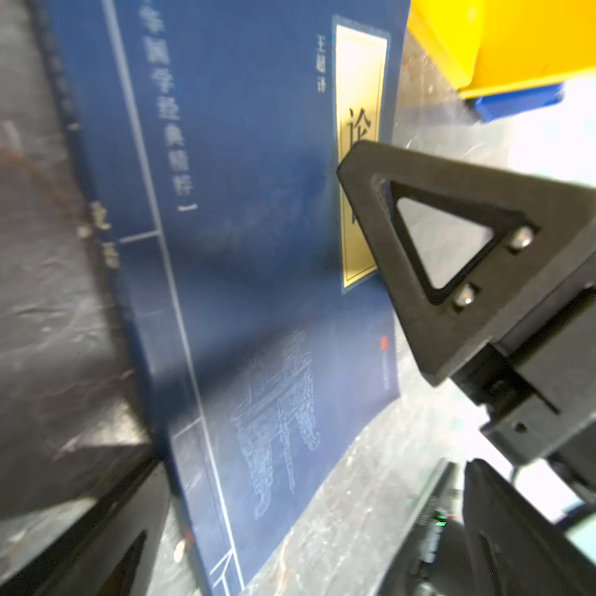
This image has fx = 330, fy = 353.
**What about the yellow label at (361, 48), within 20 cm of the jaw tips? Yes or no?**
yes

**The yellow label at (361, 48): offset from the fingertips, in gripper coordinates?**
right: 2.1 cm, then up: 10.9 cm, then forward: 10.2 cm

